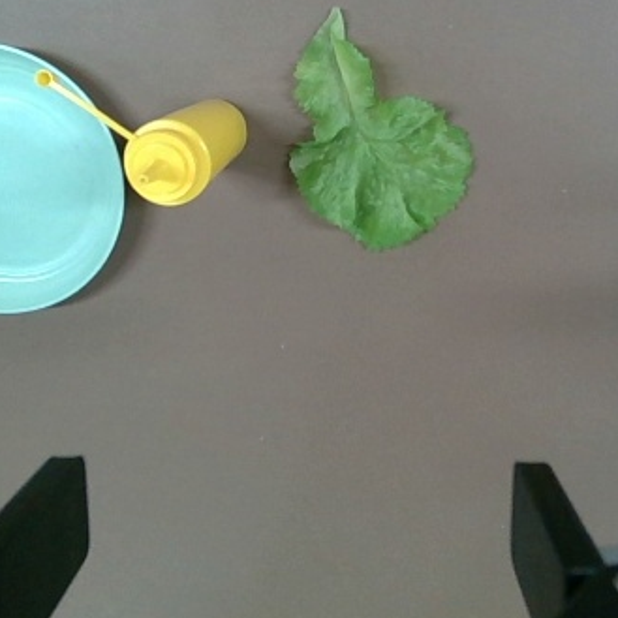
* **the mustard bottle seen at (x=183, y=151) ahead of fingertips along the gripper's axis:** 9.1 inches.
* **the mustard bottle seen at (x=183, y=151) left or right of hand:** Left.
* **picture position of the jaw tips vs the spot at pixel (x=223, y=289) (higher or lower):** Lower.
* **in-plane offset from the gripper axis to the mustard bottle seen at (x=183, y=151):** 3.0 inches to the left; 2.6 inches up.
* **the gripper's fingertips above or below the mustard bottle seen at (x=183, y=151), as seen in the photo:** Below.
